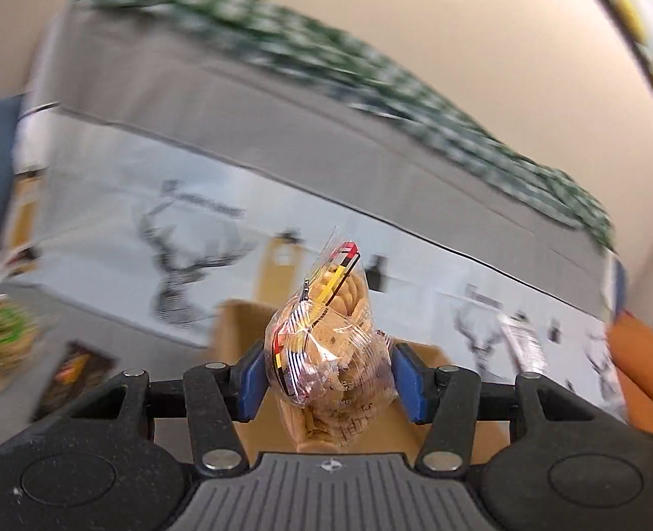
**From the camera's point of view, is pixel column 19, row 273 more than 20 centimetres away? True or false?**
true

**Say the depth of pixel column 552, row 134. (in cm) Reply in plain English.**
92.5 centimetres or so.

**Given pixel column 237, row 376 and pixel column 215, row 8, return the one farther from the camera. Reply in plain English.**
Pixel column 215, row 8 sits farther back.

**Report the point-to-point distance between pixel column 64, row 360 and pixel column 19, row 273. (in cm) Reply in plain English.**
16.5 centimetres or so.

